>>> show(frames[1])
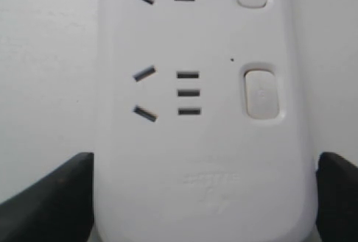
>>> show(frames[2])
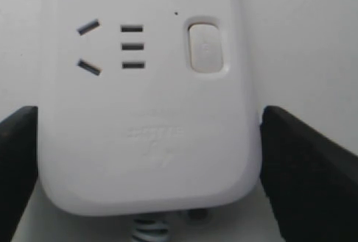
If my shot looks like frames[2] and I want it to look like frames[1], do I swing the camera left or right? left
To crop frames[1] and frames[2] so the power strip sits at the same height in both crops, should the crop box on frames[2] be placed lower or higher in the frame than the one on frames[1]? higher
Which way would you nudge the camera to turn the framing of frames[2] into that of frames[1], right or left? left
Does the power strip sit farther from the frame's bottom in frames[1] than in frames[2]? no
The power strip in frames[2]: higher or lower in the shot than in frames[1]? higher
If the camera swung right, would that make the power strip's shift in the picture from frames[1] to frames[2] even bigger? yes
